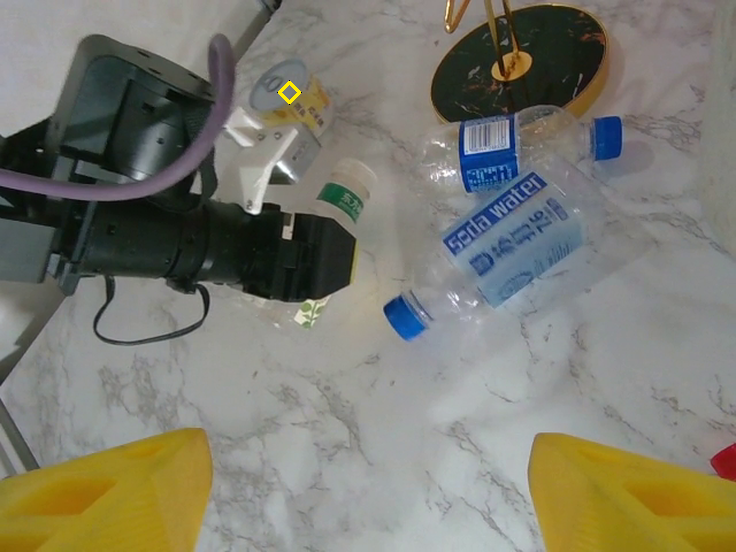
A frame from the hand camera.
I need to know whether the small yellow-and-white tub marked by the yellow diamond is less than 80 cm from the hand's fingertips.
yep

